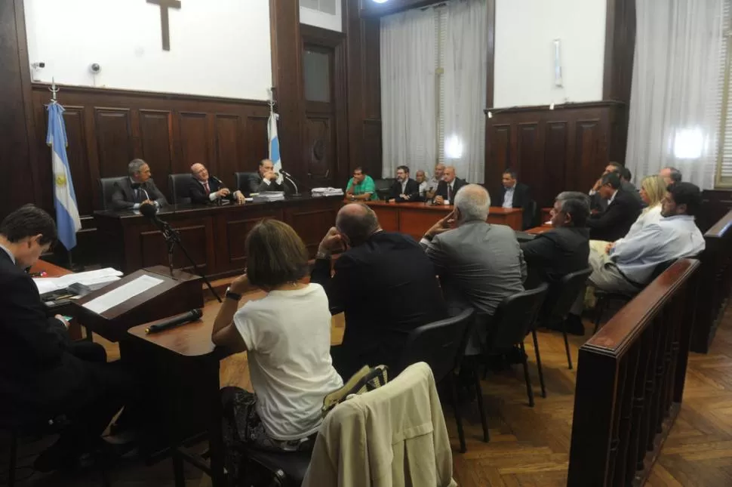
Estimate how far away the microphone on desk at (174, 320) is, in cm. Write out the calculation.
Edges: (145, 331), (202, 312)
Real span ≈ 22.6 cm
Span in the image = √((202 − 145)² + (331 − 312)²) = 60 px
Focal length ≈ 540 px
Distance = focal length × real span ÷ span in the image = 540 × 22.6 ÷ 60 = 203.4 cm
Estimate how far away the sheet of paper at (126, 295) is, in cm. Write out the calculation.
Edges: (89, 310), (157, 277)
Real span ≈ 31.8 cm
Span in the image = √((157 − 89)² + (310 − 277)²) = 76 px
Distance = focal length × real span ÷ span in the image = 540 × 31.8 ÷ 76 = 225.9 cm
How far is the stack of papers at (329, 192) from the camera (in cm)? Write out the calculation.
Edges: (311, 192), (343, 191)
Real span ≈ 38.4 cm
Span in the image = √((343 − 311)² + (192 − 191)²) = 32 px
Distance = focal length × real span ÷ span in the image = 540 × 38.4 ÷ 32 = 648.0 cm
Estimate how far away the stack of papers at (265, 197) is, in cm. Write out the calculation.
Edges: (250, 196), (284, 195)
Real span ≈ 37.9 cm
Span in the image = √((284 − 250)² + (196 − 195)²) = 34 px
Distance = focal length × real span ÷ span in the image = 540 × 37.9 ÷ 34 = 601.9 cm
